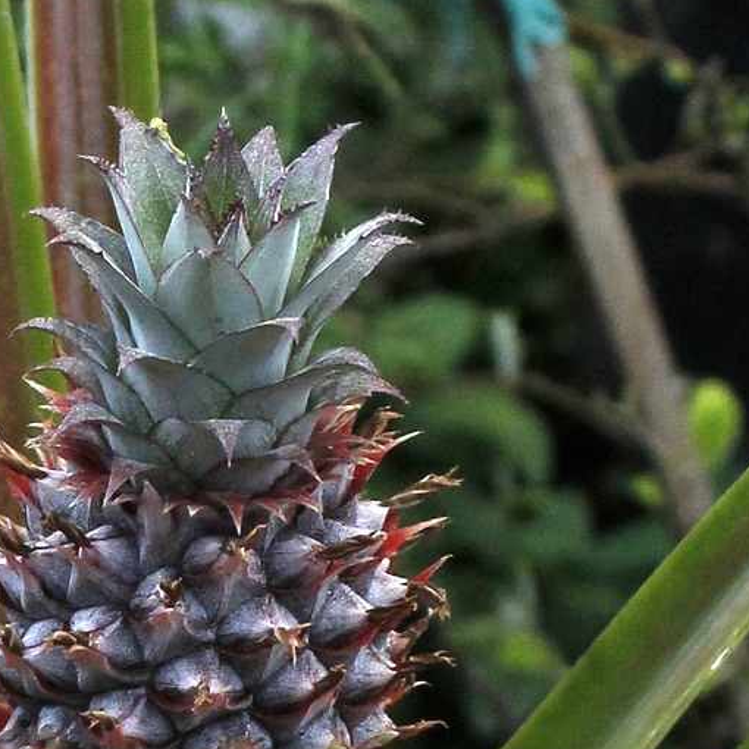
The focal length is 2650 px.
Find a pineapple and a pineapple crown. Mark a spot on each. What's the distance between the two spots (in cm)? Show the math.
Pineapple: pixel (203, 526), depth ≈ 57.2 cm
Pineapple crown: pixel (215, 317), depth ≈ 56.7 cm
Gap across the image ≈ 4.5 cm
Depth gap = 57.2 - 56.7 = 0.5 cm
Distance = √(gap across the image² + depth gap²) = √(4.5² + 0.5²) = 4.5 cm
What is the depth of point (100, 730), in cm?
56.7
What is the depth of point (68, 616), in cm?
57.7
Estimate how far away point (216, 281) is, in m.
0.56
